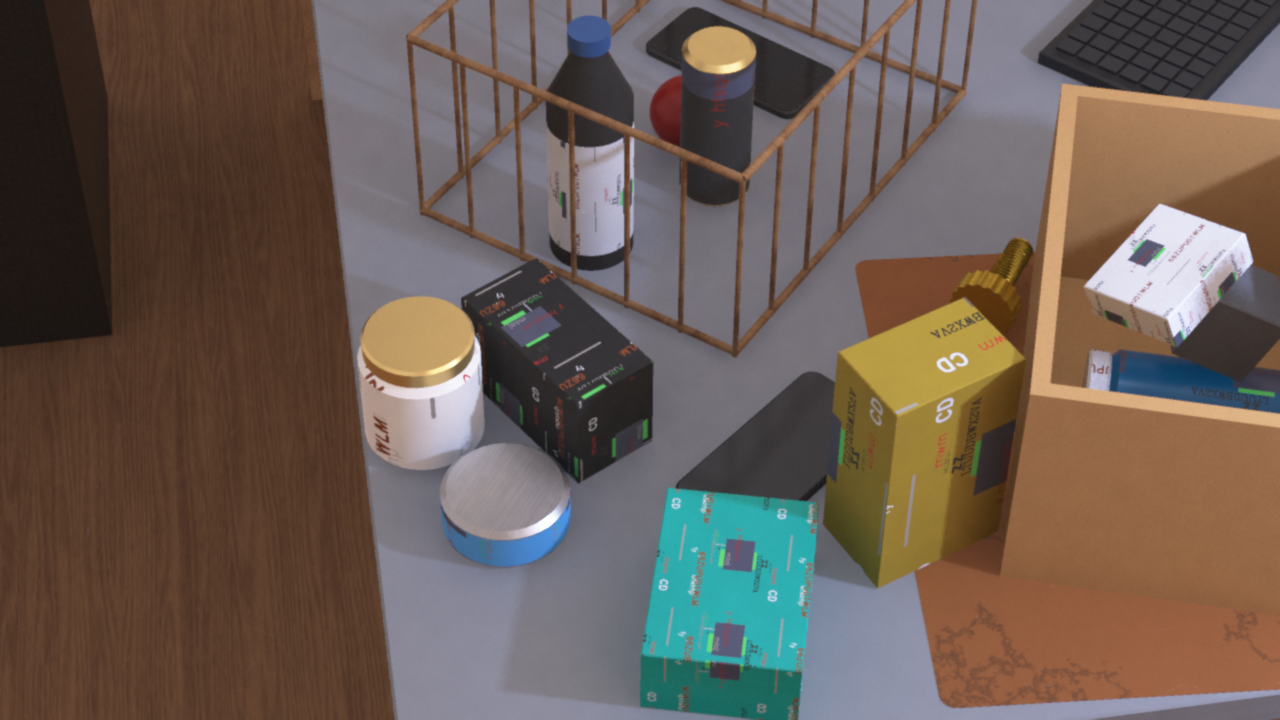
<question>What is the distance between the camera and the can at column 717, row 110? No need to be exact.</question>
<answer>approximately 1.8 metres</answer>
<question>What is the distance between the camera and point column 490, row 94? No need to be exact.</question>
<answer>approximately 2.0 metres</answer>
<question>What is the distance between the camera and the bolt at column 997, row 286? No need to be exact.</question>
<answer>approximately 1.7 metres</answer>
<question>What is the distance between the camera and the box at column 921, row 440? No need to be exact.</question>
<answer>approximately 1.5 metres</answer>
<question>What is the distance between the camera and point column 1151, row 87? No need to be exact.</question>
<answer>approximately 1.9 metres</answer>
